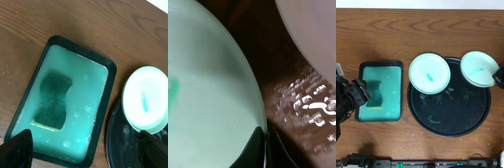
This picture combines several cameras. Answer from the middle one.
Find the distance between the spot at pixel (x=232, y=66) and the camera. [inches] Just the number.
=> 4.6
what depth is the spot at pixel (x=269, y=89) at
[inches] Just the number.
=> 4.8
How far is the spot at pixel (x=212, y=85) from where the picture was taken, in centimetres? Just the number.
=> 12.4
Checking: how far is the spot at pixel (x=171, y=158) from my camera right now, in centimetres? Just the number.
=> 16.1
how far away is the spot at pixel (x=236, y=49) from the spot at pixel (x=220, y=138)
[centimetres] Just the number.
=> 7.9
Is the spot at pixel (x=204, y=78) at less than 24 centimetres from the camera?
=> Yes
